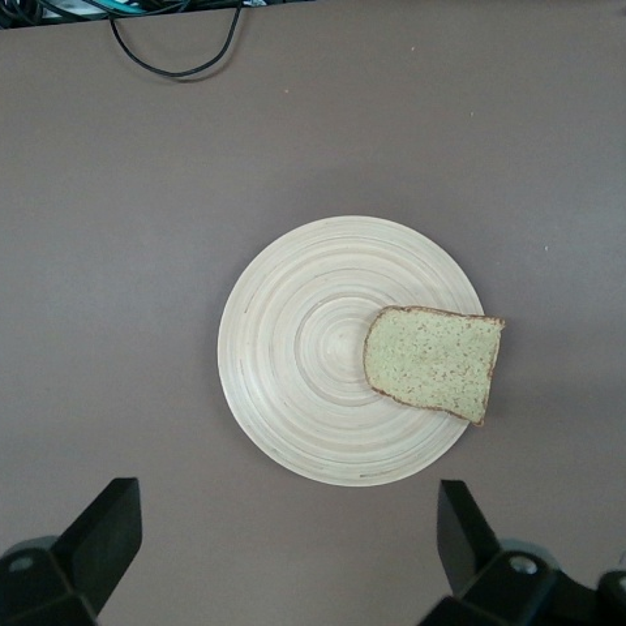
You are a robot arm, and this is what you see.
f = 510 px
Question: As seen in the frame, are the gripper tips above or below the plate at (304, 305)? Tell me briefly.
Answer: The gripper tips appear below the plate at (304, 305) in the frame.

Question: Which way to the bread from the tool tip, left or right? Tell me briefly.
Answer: Right, that's it.

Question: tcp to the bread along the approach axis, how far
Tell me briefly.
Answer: About 0.384 metres, forward only.

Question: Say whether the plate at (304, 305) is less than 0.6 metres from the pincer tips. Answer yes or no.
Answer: Yes.

